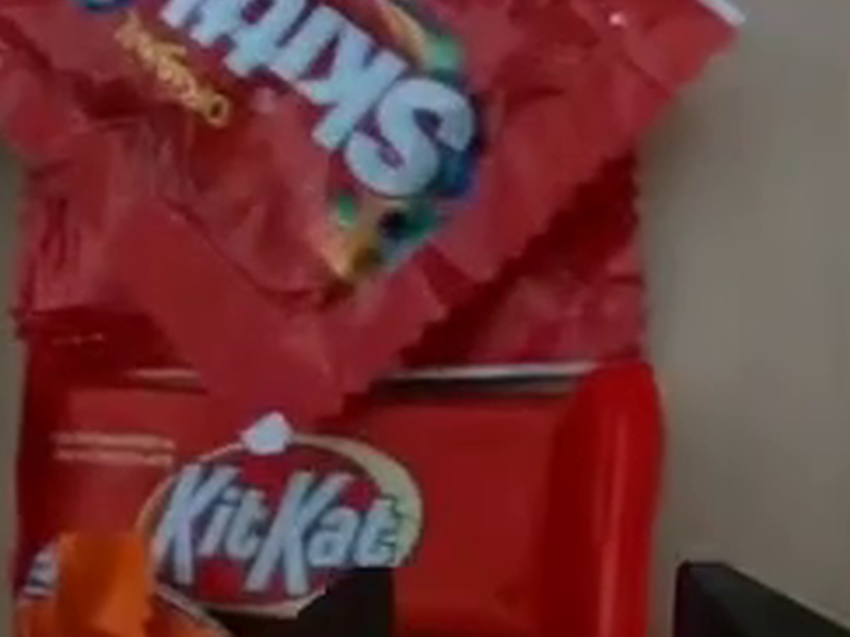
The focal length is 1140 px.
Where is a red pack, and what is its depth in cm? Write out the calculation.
Pixel: (484, 488)
Edges: (24, 515), (649, 534)
Apparent span = sqrt((649 - 24)^2 + (534 - 515)^2) = 625 px
Real span ≈ 7.7 cm
Distance = focal length * real span / apparent span = 1140 * 7.7 / 625 = 14.0 cm
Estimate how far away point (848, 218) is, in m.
0.133
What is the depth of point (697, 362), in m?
0.136
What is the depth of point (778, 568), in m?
0.131
